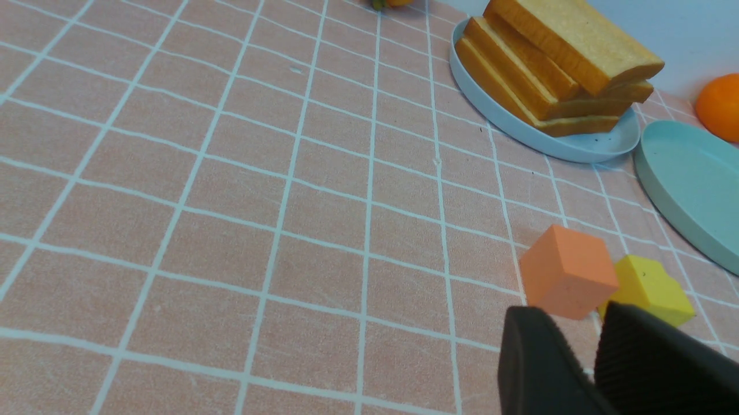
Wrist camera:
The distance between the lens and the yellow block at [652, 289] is 30 centimetres.
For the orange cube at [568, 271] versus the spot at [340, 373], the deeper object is the orange cube at [568, 271].
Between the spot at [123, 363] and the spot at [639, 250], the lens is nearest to the spot at [123, 363].
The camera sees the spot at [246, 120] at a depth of 32 centimetres.
